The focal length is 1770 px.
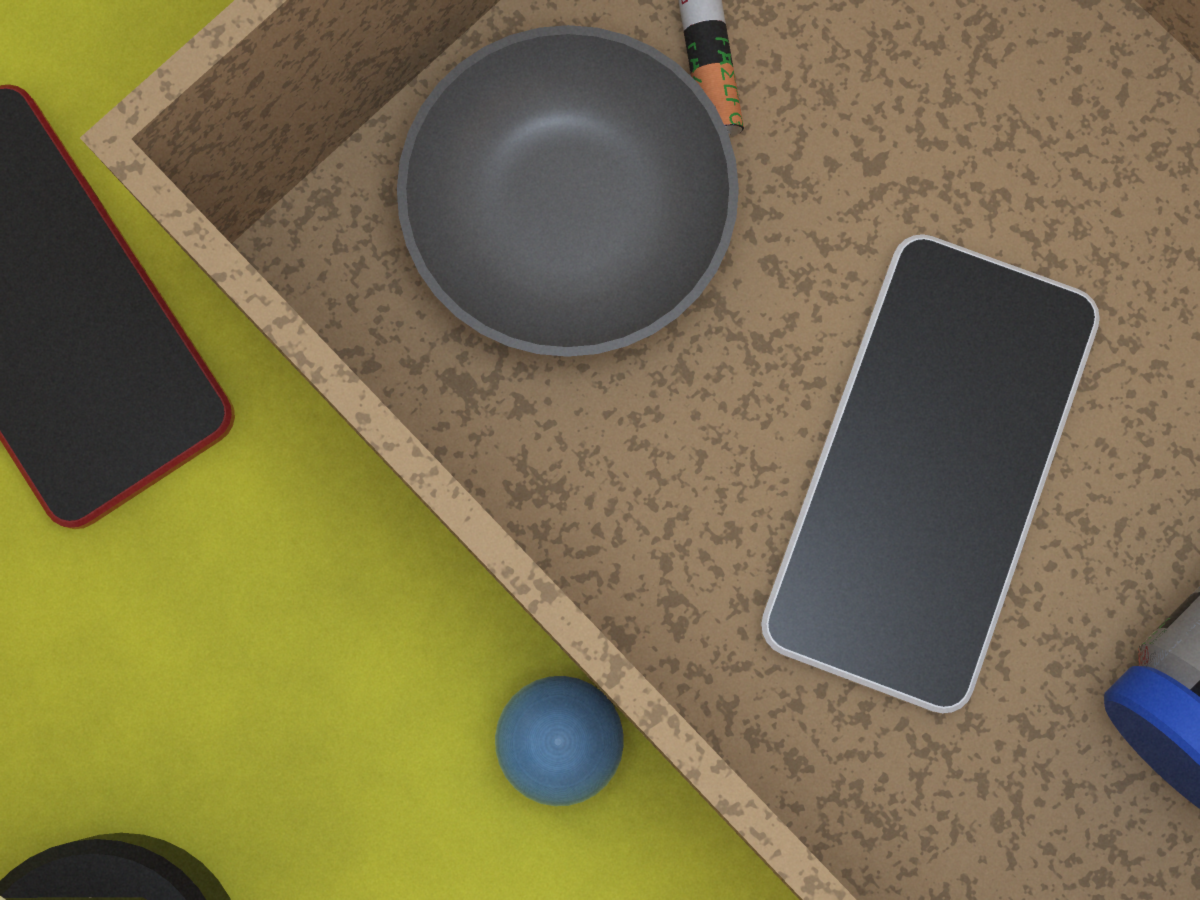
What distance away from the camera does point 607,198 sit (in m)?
0.58

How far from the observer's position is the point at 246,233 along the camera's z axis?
0.59 metres

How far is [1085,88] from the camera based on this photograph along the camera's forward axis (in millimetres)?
595

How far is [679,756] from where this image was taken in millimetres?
448

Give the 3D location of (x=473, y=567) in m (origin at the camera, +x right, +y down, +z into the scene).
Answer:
(-0.041, 0.038, 0.575)

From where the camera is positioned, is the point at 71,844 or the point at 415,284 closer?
the point at 71,844

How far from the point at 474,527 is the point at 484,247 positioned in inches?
6.01

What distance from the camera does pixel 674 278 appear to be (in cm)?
57.2

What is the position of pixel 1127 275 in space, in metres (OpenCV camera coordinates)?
(0.174, -0.058, 0.586)

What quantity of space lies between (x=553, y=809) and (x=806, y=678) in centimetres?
9.1

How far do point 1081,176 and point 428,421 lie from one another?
23.2 centimetres

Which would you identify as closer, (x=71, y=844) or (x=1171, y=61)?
(x=71, y=844)

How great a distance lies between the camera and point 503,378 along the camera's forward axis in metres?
0.58

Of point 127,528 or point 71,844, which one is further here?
point 127,528

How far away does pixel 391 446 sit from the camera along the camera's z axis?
45.9 centimetres

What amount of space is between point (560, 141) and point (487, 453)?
0.350 feet

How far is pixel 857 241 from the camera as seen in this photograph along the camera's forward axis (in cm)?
58.7
